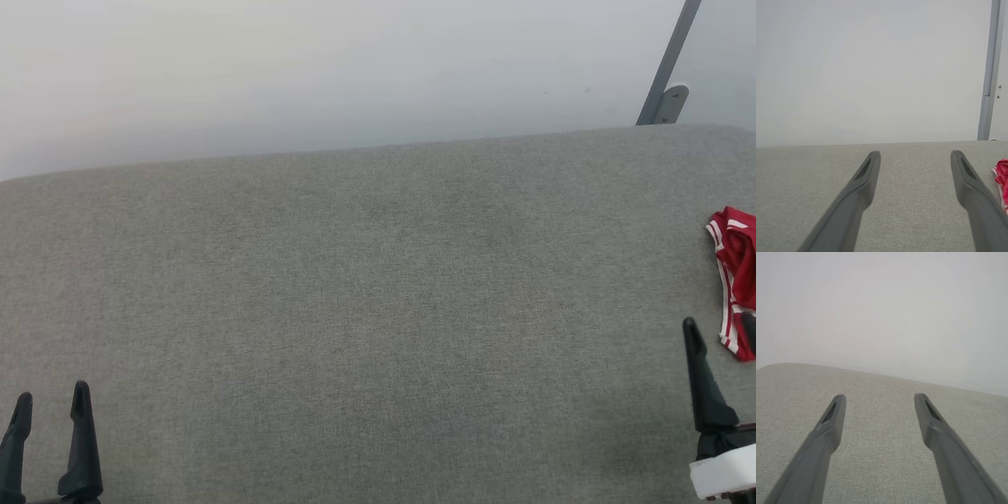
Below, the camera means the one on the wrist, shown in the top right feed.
(1) distance from camera to the gray metal strip at 990,70?
Solution: Around 54.4 centimetres.
(2) If I'm looking through this camera, how far away is the point at 961,239?
Solution: Around 21.1 centimetres.
(3) I need to know if the point at 931,151 is closer than 18 centimetres to the camera. Return a boolean.
Solution: False
(4) Of the point at 823,165 and the point at 922,84, which one is farther from the camera?
Solution: The point at 922,84.
(5) Guess how far the point at 870,17 is from the lens.
Solution: Around 55.1 centimetres.
